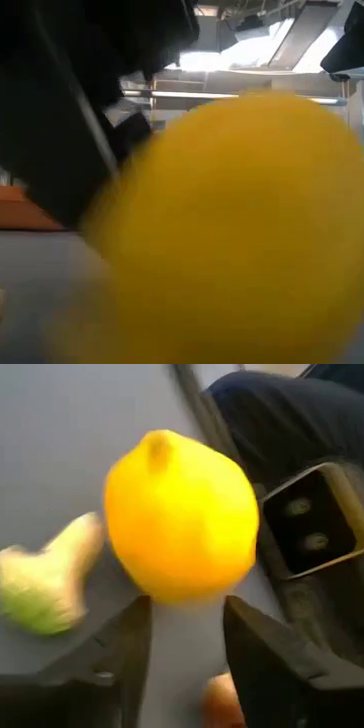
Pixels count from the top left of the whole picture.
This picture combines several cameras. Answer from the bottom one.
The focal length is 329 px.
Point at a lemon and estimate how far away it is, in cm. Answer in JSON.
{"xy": [179, 516], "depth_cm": 8.6}
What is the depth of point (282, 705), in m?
0.063
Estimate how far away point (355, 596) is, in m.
0.143
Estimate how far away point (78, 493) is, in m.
0.135
